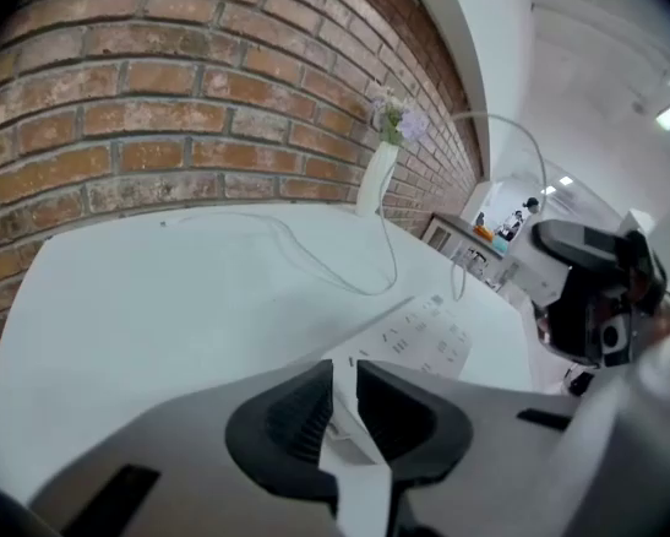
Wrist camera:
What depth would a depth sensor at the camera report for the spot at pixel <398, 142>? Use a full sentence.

Relative to the camera, the spot at pixel <398, 142> sits at a depth of 0.413 m.

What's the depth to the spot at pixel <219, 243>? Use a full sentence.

In this image, the depth of the spot at pixel <219, 243> is roughly 0.243 m.

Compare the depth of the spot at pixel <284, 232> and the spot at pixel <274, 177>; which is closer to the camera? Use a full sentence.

For the spot at pixel <284, 232> versus the spot at pixel <274, 177>, closer to the camera is the spot at pixel <284, 232>.

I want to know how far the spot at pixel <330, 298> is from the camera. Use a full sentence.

In this image, the depth of the spot at pixel <330, 298> is roughly 0.220 m.

